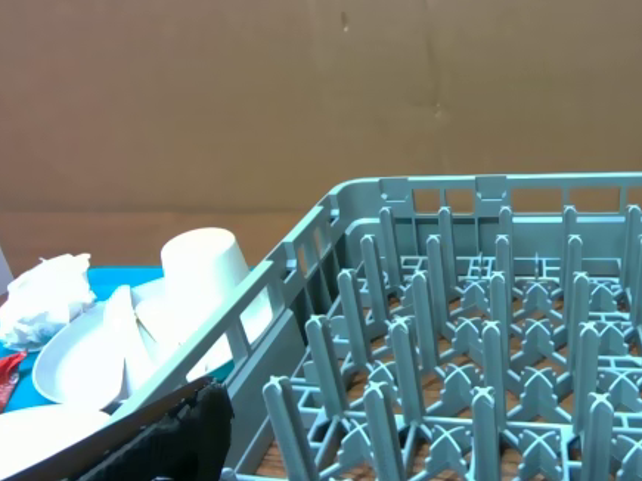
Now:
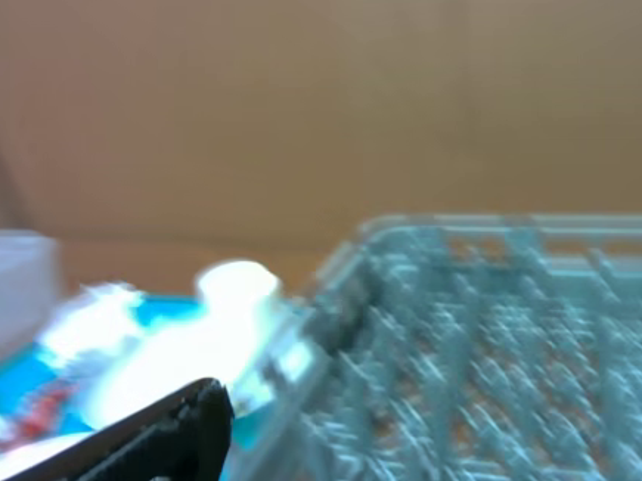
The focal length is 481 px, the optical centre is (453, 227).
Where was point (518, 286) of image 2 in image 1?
[483, 236]
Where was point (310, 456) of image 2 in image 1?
[277, 415]
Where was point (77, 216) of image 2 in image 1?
[20, 185]
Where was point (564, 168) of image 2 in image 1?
[529, 116]
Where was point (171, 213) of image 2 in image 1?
[124, 178]
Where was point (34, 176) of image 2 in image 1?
out of view
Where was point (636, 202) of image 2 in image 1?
[602, 148]
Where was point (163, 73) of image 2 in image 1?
[97, 25]
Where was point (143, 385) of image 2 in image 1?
[101, 354]
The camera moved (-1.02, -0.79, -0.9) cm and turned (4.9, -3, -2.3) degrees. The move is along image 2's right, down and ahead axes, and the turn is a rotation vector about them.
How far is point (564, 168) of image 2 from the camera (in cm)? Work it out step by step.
Match in image 1: (529, 116)
Lens distortion: small
With the camera's turn undone = (529, 116) rotated by (-4.9, 3, 2.3) degrees = (557, 161)
Disparity in x = 557 - 564 = -7 px, too small to triangulate
Depth ~ 59.8 cm
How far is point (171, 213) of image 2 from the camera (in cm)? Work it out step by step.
Match in image 1: (124, 178)
Lens distortion: small
With the camera's turn undone = (124, 178) rotated by (-4.9, 3, 2.3) degrees = (163, 208)
Disparity in x = 163 - 171 = -8 px, too small to triangulate
Depth ~ 76.1 cm
